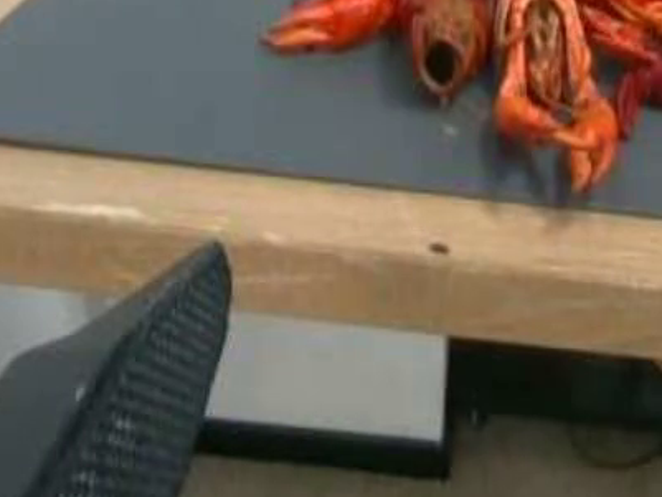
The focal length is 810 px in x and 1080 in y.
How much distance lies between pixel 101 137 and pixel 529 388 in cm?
102.7

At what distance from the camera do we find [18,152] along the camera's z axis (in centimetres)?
29.4

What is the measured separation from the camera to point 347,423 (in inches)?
48.06

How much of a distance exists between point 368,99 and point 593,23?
9.3 centimetres

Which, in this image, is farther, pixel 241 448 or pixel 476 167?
pixel 241 448

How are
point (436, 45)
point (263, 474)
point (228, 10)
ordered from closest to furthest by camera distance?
point (436, 45) < point (228, 10) < point (263, 474)

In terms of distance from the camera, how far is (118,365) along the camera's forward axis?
3.70 inches

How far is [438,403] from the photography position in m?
1.171

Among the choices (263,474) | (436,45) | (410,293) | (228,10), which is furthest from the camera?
(263,474)

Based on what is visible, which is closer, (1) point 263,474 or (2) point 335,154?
(2) point 335,154

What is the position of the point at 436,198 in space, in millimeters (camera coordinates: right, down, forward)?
(36, -12, 267)

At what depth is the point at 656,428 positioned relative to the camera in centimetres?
118.6

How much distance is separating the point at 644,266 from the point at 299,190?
11.4 cm

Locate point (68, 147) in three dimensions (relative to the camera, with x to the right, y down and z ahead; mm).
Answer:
(-87, -26, 292)

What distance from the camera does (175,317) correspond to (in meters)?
0.106

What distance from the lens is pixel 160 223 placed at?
0.865 ft

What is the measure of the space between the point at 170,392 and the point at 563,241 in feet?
0.559

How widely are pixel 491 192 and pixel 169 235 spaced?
0.338ft

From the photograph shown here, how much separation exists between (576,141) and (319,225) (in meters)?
0.084

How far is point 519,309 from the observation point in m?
0.245

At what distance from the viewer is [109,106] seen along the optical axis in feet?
1.017

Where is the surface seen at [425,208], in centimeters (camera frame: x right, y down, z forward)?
(3.1, -1.0, 26.2)
